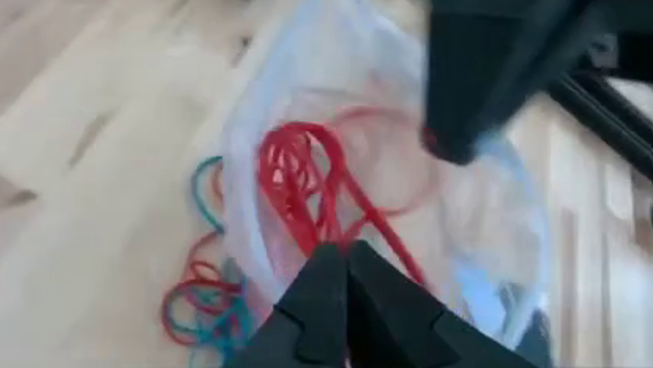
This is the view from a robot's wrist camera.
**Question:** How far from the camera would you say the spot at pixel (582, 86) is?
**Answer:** ~59.9 centimetres

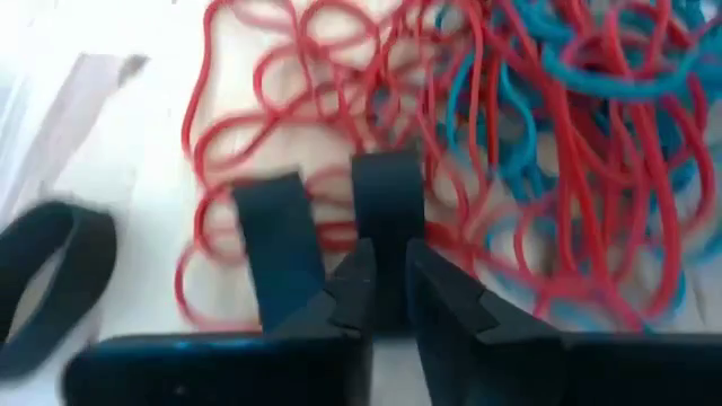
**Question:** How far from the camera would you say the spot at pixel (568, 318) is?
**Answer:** ~11.0 centimetres

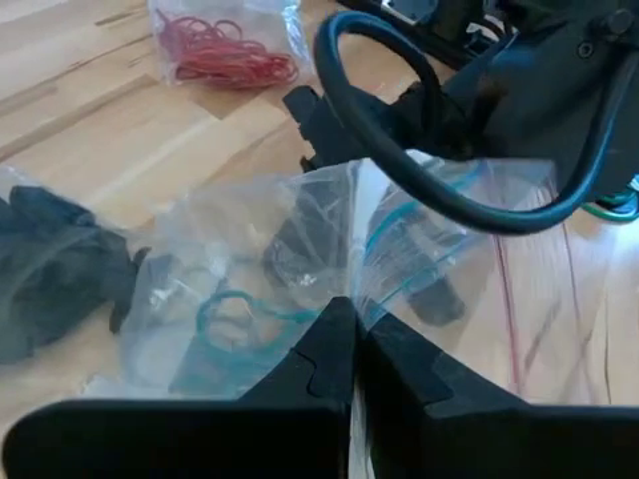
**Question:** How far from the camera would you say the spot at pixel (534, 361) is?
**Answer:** ~31.6 centimetres

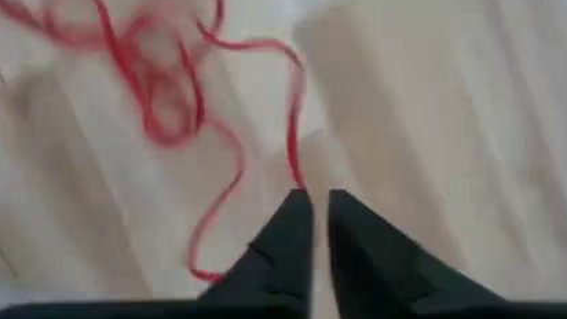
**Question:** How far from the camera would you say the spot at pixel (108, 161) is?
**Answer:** ~19.4 centimetres

